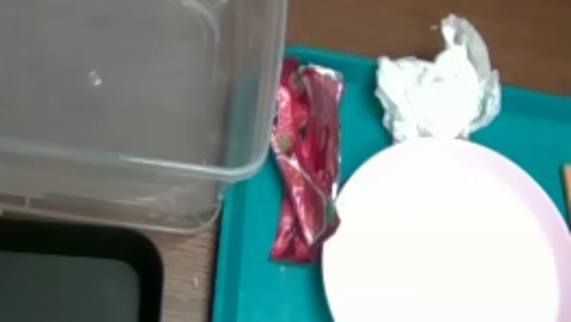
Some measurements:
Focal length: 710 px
depth at pixel (463, 140): 0.496 m
foreground pick, pixel (259, 77) vs pixel (344, 218): pixel (259, 77)
dist pixel (463, 140) to pixel (53, 294): 0.290 m
pixel (374, 9) or pixel (24, 92) in front: pixel (24, 92)
pixel (493, 16) or pixel (53, 294) in front: pixel (53, 294)
